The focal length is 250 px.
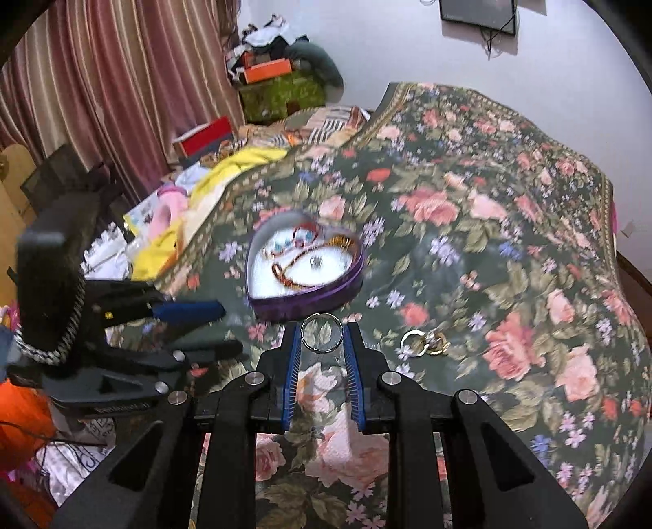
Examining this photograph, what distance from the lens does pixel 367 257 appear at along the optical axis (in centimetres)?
23.2

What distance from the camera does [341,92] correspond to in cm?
143.9

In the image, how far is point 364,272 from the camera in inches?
8.83

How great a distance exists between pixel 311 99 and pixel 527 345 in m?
1.769

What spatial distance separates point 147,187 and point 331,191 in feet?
5.279

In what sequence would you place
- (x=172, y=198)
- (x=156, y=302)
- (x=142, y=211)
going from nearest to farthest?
(x=156, y=302) < (x=172, y=198) < (x=142, y=211)

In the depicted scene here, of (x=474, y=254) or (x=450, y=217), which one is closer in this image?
(x=474, y=254)

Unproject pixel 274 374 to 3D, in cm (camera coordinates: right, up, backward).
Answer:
(-1.6, -3.7, -8.3)

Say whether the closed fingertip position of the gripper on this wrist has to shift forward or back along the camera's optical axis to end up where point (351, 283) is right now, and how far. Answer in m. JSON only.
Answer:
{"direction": "forward", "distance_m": 0.066}

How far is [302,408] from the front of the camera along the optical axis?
0.154m

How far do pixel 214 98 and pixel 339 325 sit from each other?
1.856 m

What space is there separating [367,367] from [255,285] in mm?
129

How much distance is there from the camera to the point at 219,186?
0.395m

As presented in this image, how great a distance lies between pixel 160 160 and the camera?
1.322 meters

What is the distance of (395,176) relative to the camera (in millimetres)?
266

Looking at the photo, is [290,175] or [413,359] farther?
[290,175]

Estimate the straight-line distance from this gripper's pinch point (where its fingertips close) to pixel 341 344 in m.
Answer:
0.061

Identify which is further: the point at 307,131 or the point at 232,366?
the point at 307,131

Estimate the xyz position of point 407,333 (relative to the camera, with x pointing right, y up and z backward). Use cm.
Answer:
(7.0, -5.1, -18.4)

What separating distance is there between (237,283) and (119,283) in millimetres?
112

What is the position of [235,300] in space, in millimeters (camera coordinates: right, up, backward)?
(-73, -28, -215)

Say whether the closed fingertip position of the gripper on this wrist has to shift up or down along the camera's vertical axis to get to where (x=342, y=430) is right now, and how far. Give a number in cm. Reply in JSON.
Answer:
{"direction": "down", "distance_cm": 7.1}

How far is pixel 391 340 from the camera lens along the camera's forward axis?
181 millimetres

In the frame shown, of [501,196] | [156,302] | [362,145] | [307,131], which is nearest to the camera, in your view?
[156,302]

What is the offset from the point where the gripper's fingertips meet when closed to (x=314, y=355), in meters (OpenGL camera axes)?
(-0.004, -0.028, -0.052)

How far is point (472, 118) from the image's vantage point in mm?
496

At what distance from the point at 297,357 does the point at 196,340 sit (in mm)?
131
